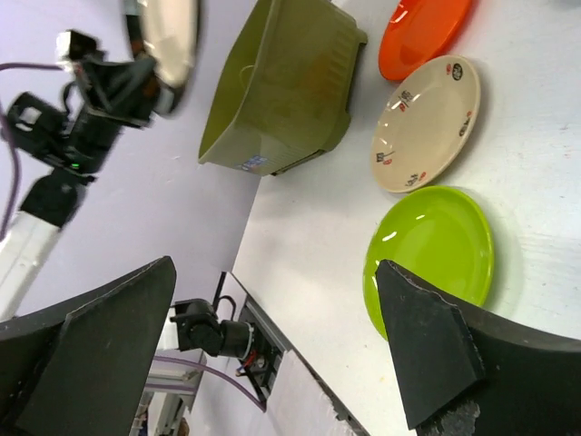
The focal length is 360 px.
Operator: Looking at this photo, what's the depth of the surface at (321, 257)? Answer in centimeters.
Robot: 51.8 centimeters or so.
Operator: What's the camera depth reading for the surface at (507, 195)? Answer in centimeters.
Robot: Looks like 27.8 centimeters.
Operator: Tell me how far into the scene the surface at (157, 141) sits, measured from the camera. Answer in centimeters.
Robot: It's about 83.2 centimeters away.
